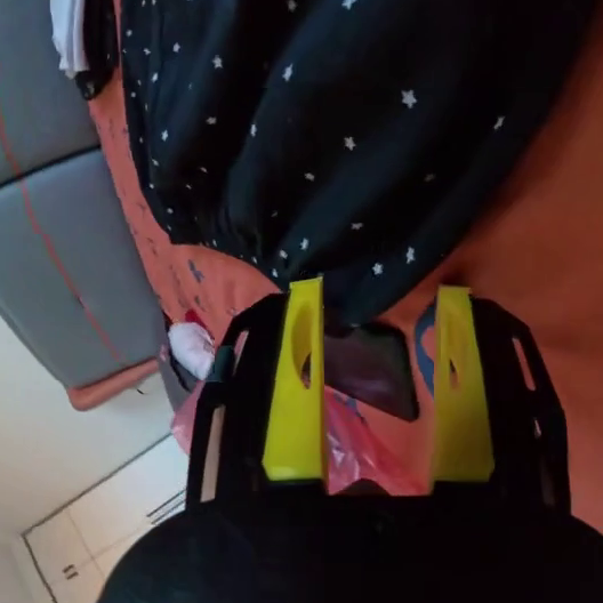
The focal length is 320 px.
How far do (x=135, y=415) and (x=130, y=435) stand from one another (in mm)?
211

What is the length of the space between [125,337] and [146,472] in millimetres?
1298

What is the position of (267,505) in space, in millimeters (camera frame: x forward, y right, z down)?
(55, -8, 39)

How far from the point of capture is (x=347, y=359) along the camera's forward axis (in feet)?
0.780

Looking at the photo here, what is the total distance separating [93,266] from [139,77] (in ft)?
2.892

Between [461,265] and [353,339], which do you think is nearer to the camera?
[461,265]

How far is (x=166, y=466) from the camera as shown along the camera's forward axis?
6.461 feet

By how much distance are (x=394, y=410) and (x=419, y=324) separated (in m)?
0.097

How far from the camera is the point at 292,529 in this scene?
1.97 inches

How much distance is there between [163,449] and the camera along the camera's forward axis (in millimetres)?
2041

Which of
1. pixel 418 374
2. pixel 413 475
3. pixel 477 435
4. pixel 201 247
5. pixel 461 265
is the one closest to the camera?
pixel 477 435

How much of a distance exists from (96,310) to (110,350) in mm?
214

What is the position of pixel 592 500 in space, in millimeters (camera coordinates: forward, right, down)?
(109, 153, 119)

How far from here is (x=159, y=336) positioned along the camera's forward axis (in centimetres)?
131.3

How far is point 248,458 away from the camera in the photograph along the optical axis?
0.230 feet

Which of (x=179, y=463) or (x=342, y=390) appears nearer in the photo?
(x=342, y=390)

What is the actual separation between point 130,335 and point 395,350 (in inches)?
50.04

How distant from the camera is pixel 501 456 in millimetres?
58

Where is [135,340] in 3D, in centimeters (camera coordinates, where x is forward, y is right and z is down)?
(124.3, -68.3, 16.4)

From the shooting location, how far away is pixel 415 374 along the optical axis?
18.8cm

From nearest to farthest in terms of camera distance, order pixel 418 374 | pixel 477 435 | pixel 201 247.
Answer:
pixel 477 435 < pixel 418 374 < pixel 201 247

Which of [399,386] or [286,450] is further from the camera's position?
[399,386]

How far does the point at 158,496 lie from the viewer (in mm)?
1840
